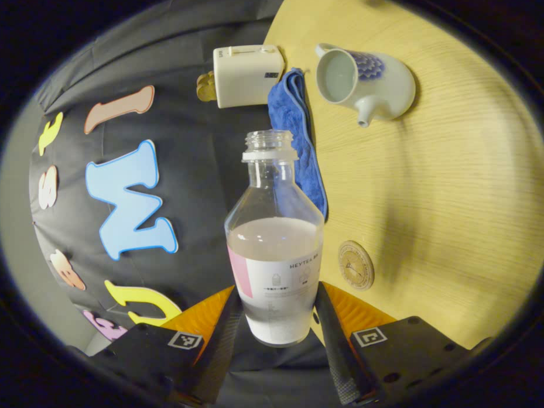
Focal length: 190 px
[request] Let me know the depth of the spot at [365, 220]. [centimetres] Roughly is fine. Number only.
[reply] 25
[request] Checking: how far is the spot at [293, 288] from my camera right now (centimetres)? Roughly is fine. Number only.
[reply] 10
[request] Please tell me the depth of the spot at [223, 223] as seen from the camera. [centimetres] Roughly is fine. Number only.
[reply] 55
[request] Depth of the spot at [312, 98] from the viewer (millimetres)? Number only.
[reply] 284
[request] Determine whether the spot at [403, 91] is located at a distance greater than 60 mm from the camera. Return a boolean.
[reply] True
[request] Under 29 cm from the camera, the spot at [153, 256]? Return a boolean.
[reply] False
